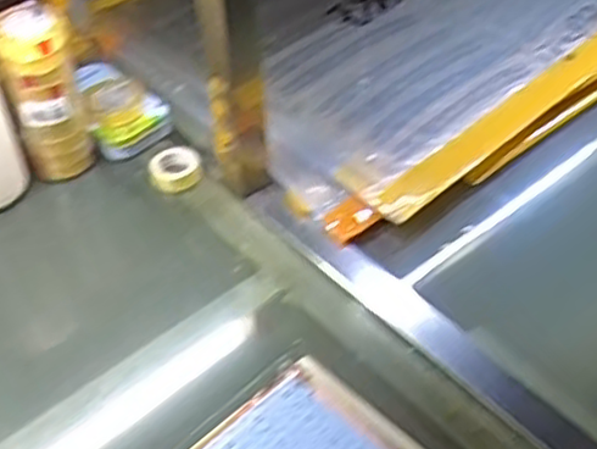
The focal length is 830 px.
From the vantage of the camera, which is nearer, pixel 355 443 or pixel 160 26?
pixel 355 443

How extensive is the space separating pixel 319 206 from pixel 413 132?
4.64 inches

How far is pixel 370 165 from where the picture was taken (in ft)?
2.151

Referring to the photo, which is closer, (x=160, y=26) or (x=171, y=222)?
(x=171, y=222)

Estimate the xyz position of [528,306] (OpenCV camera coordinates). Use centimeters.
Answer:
(21.6, 7.7, 77.0)

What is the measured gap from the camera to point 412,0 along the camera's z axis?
80.7cm

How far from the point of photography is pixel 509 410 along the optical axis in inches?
20.32

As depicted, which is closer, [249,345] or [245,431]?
[245,431]

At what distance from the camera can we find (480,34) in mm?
759

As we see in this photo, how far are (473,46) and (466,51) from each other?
0.037 feet

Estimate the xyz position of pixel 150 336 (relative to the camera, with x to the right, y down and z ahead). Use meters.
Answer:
(-0.101, 0.076, 0.566)

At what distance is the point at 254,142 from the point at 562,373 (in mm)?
382

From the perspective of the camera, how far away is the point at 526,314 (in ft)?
2.542

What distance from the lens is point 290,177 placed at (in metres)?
0.657

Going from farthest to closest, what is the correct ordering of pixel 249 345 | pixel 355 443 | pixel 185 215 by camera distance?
pixel 185 215 > pixel 249 345 > pixel 355 443

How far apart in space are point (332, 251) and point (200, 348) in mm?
124

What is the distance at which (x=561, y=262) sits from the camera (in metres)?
0.717

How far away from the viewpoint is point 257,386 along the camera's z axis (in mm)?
522

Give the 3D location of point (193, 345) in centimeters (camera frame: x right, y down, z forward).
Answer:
(-7.1, 8.2, 56.0)

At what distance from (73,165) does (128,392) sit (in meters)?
0.223

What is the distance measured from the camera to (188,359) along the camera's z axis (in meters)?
0.551

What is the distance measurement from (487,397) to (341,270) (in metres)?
0.144

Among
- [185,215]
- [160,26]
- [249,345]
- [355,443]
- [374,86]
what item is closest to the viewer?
[355,443]
